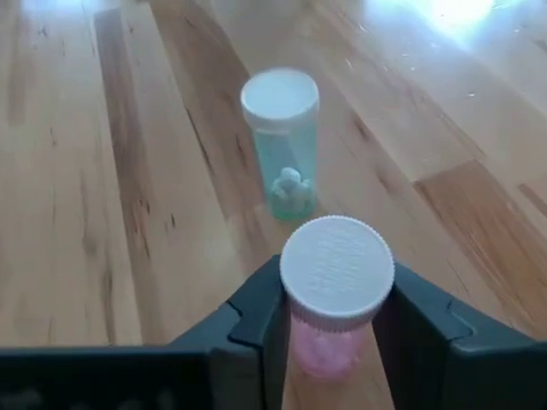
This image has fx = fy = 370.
[request] what is distance of the pink bottle @ (327, 298) to the camera
Measure in inches.
[reply] 3.0 in
[request] From the camera's point of view, is the pale green bottle @ (285, 145) more than 7 in away?
[reply] no
[request] Ranking the spot at (235, 319) and the spot at (153, 114) by distance from the camera, which comes out farther?
[reply] the spot at (153, 114)
